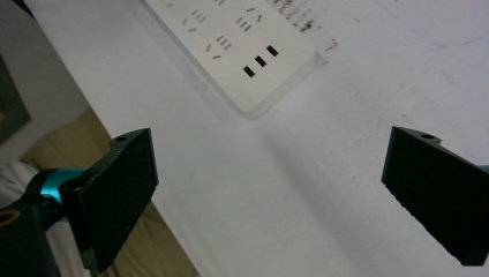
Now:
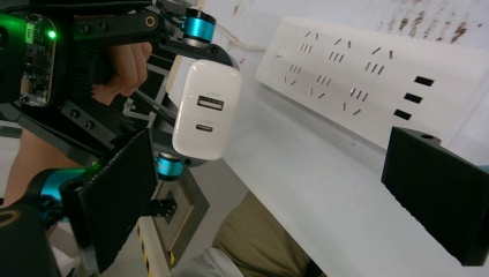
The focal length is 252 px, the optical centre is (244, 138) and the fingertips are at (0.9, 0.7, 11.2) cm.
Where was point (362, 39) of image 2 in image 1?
out of view
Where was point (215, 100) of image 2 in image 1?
out of view
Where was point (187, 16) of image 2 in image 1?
out of view
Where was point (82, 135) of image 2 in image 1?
out of view
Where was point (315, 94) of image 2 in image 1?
[187, 26]
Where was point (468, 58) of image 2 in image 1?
[303, 46]
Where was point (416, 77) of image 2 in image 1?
[269, 46]
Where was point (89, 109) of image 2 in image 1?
out of view
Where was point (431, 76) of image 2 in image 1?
[278, 49]
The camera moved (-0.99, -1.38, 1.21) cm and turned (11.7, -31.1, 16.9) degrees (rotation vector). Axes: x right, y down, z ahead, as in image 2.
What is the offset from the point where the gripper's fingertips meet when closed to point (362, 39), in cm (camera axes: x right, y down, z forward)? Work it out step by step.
Match in image 1: out of view, so can't triangulate
Depth by eye ≈ 22.7 cm
Right of the camera ≈ 10.8 cm
Down from the camera ≈ -9.0 cm
From the fingertips = (right, down, depth) − fingertips = (10.8, -9.0, 22.7) − (0.9, 0.7, 11.2) = (9.9, -9.7, 11.5) cm
Between the fingers? no
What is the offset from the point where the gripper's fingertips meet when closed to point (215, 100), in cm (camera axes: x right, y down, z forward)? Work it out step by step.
Match in image 1: out of view, so can't triangulate
Depth by eye ≈ 11.8 cm
Right of the camera = (x − centre x) × depth ÷ focal length = (215 − 244) × 11.8 ÷ 252 = -1.4 cm
Down from the camera = (y − centre y) × depth ÷ focal length = (100 − 138) × 11.8 ÷ 252 = -1.8 cm
From the fingertips = (right, down, depth) − fingertips = (-1.4, -1.8, 11.8) − (0.9, 0.7, 11.2) = (-2.3, -2.5, 0.6) cm
Between the fingers? no
